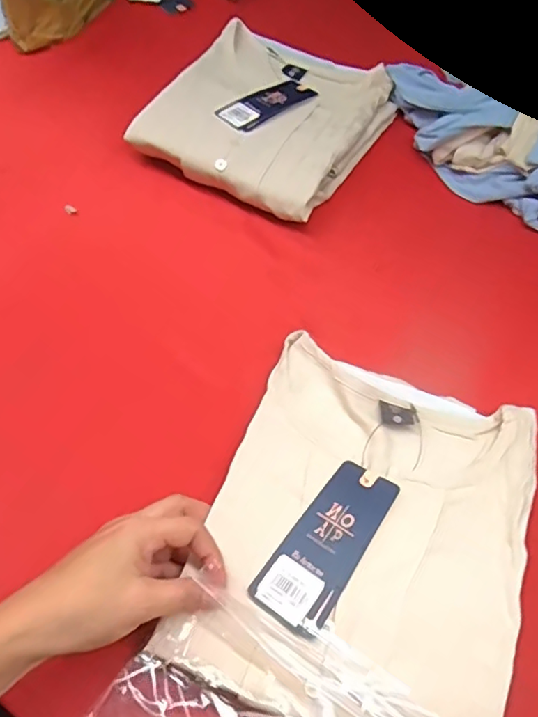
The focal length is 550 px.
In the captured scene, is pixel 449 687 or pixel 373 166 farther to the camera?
pixel 373 166

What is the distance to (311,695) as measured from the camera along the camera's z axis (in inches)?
12.61

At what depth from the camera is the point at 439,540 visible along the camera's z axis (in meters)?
0.372

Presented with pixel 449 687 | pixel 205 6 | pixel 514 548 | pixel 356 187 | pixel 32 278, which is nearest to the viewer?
pixel 449 687

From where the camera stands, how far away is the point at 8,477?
18.41 inches

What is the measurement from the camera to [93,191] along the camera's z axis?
571mm

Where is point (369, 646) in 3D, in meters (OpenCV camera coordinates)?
(0.060, 0.173, 0.330)

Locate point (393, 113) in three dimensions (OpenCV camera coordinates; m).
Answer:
(0.149, -0.294, 0.657)

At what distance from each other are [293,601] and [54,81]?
2.133ft

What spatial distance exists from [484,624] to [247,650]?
147 millimetres

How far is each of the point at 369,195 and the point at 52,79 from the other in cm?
41.6

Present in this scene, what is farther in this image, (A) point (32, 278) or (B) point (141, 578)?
(A) point (32, 278)

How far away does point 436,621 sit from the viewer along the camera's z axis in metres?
0.340

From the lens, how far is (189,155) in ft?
1.839

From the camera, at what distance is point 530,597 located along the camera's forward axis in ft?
1.459

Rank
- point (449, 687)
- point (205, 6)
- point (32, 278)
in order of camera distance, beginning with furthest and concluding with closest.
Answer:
point (205, 6)
point (32, 278)
point (449, 687)

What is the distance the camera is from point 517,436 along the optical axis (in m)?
0.423

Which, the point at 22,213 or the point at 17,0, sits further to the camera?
the point at 17,0

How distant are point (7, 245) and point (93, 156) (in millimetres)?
142

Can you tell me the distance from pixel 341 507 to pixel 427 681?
114mm

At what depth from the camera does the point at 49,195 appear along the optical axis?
56.2 centimetres

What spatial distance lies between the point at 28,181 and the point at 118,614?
447 mm

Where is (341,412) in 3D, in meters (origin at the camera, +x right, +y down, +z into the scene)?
(0.057, 0.043, 0.433)
